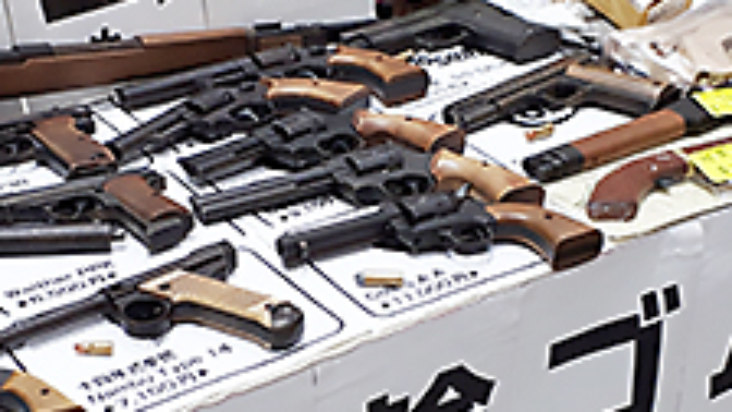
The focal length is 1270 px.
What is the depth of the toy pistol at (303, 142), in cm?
128.3
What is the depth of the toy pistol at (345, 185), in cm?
118.8
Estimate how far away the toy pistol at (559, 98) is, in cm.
137.3
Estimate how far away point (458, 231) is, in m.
1.092
